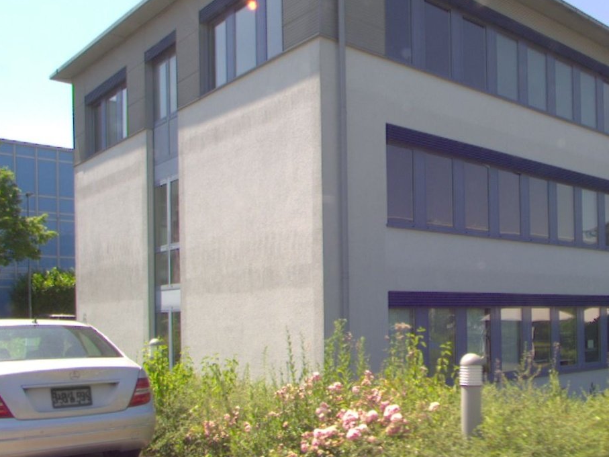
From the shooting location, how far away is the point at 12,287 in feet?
138

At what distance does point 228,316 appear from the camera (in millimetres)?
14699

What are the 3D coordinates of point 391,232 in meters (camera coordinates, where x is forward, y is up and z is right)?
(13.00, -0.08, 1.72)

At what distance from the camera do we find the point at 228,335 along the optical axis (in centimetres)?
1463

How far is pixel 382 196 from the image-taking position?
12965 mm

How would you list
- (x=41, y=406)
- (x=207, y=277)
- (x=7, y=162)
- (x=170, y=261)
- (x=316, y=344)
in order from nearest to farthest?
(x=41, y=406), (x=316, y=344), (x=207, y=277), (x=170, y=261), (x=7, y=162)

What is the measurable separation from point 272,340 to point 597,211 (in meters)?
10.6

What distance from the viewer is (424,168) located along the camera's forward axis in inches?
549

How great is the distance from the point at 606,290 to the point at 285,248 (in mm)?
10110

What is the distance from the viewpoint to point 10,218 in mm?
32471

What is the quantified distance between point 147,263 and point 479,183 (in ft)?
29.5

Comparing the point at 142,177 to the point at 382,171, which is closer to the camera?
the point at 382,171

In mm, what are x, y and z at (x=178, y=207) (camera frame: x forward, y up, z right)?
(18562, 517, -3340)

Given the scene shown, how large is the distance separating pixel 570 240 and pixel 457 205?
15.4ft

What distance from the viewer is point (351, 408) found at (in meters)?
6.33

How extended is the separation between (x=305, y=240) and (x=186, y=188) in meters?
5.07

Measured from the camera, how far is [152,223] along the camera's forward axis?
723 inches

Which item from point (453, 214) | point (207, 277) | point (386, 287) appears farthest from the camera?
point (207, 277)

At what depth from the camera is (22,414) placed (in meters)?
5.45

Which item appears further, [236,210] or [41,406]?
[236,210]

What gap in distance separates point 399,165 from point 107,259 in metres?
10.7

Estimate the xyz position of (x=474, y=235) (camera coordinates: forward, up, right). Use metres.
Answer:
(14.46, -0.14, 3.80)
